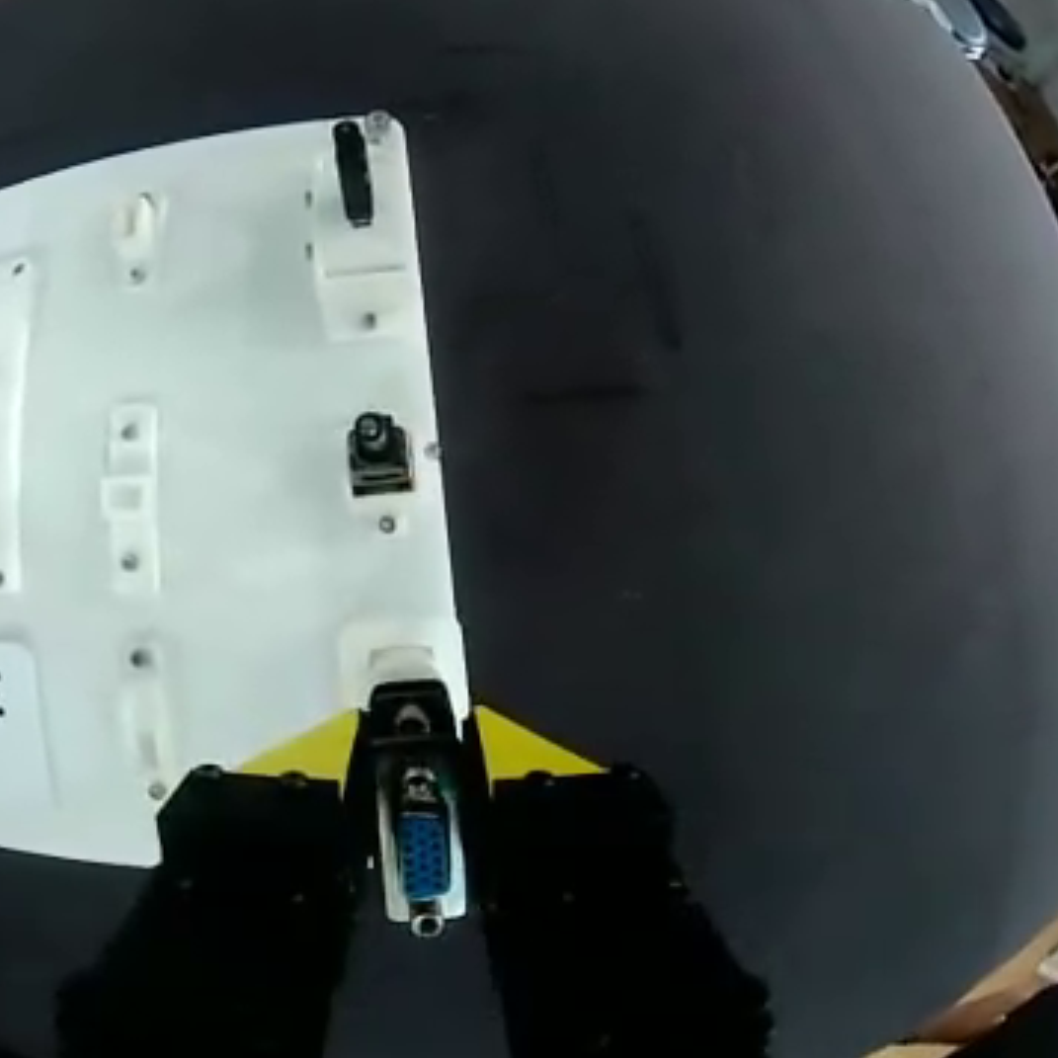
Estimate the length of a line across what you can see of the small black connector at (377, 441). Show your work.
Actual size ≈ 2.1 cm
Opposite edges: (375, 412), (382, 491)
Apparent size = √((382 − 375)² + (491 − 412)²) = 79 px
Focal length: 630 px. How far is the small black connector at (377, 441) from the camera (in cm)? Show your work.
Distance from the camera = focal length × actual size / apparent size = 630 × 2.1 / 79 = 16.7 cm
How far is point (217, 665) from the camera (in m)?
0.17
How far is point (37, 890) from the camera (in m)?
0.16
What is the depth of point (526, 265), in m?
0.20
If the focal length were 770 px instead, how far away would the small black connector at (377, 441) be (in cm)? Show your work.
Distance from the camera = focal length × actual size / apparent size = 770 × 2.1 / 79 = 20.5 cm
